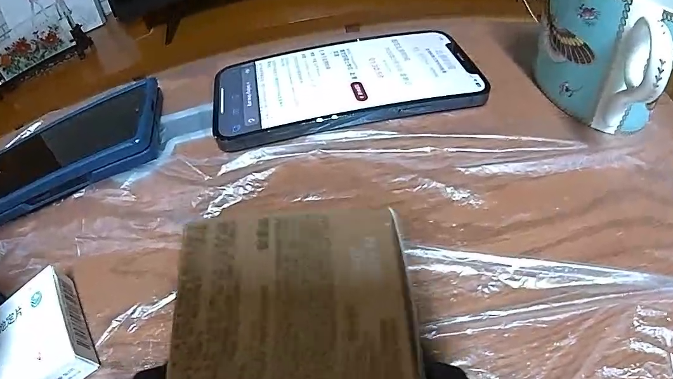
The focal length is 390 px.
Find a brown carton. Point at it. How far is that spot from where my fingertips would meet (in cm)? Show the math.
Where the fingertips would meet: at (303, 347), depth ≈ 12.9 cm
Brown carton: at (294, 321), depth ≈ 8.6 cm
Ahead = object depth - fingertip depth = 8.6 - 12.9 = -4.3 cm
Right of the fingertips ≈ -0.2 cm
Down from the fingertips ≈ -1.8 cm
Straight-line distance = √(ahead² + right² + down²) = √((-4.3)² + (-0.2)² + (-1.8)²) = 4.7 cm
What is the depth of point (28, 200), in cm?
18.4
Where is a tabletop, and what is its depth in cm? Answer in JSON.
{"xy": [542, 219], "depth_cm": 13.9}
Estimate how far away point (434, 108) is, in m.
0.176
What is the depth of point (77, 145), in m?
0.190
